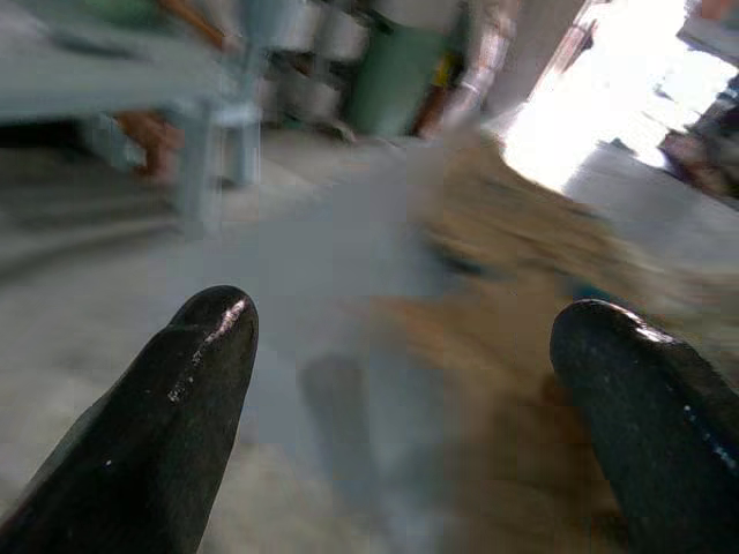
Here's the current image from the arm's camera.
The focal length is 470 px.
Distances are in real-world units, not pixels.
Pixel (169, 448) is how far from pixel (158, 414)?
Somewhere around 0.004 m.

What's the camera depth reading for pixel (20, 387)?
0.830 m from the camera.

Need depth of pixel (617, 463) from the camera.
The camera is 0.080 m from pixel (617, 463).

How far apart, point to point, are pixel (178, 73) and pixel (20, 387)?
0.654 m or so.

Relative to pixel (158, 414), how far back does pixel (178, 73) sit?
0.871 m.

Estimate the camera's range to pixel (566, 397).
Around 0.107 m.

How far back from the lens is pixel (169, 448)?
It's about 0.060 m away.

